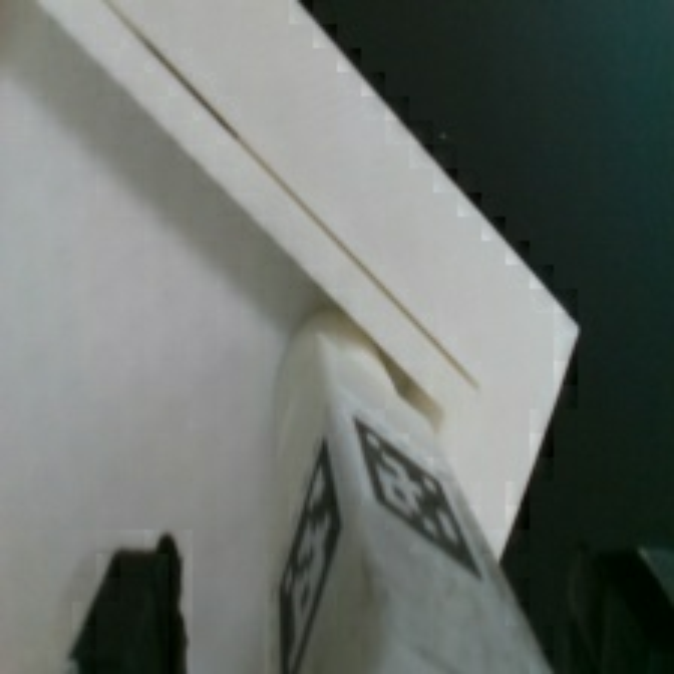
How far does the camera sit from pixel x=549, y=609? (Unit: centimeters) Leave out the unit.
16.8
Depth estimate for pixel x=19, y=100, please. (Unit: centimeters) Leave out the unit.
11.9
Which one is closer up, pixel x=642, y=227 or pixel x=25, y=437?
pixel x=25, y=437
